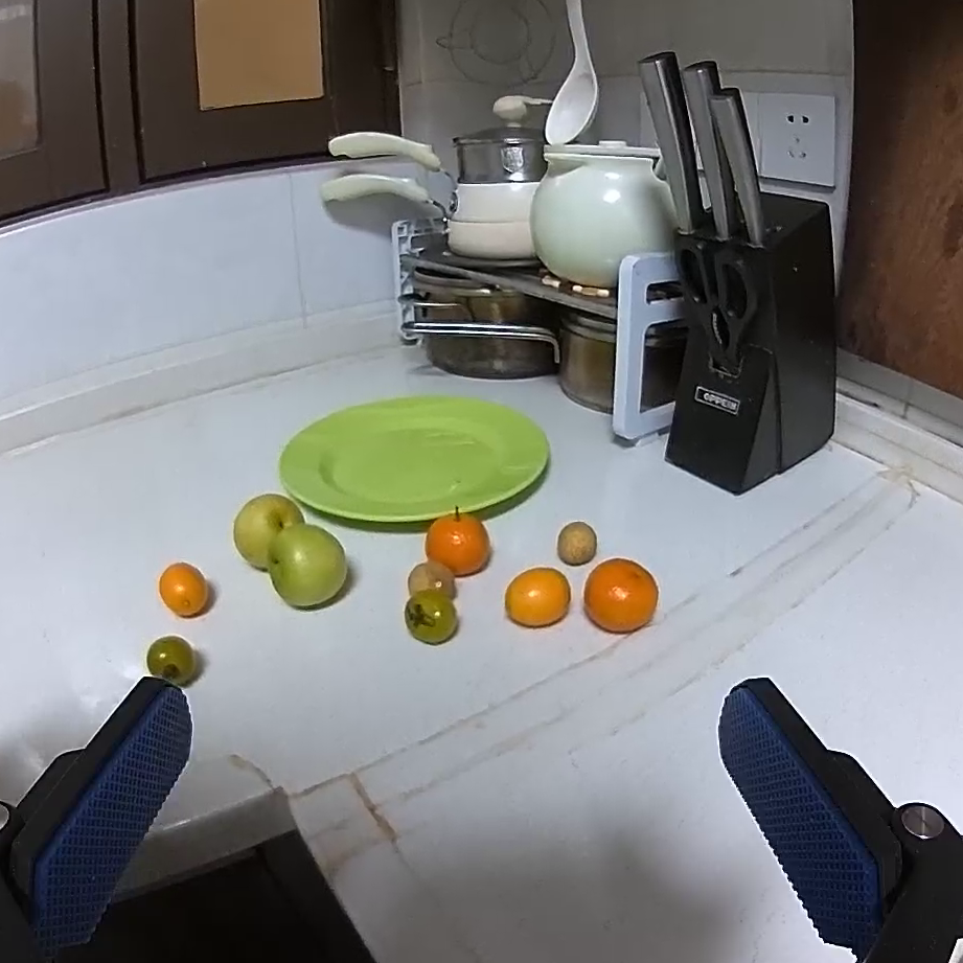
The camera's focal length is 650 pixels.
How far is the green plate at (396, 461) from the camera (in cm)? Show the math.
True size ~ 21.9 cm
Edges: (279, 473), (548, 446)
Apparent size = sqrt((548 - 279)**2 + (473 - 446)**2) = 270 px
Depth = focal length * true size / apparent size = 650 * 21.9 / 270 = 52.7 cm
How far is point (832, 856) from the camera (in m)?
0.07
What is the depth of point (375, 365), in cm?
78.2
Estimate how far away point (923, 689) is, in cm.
28.7
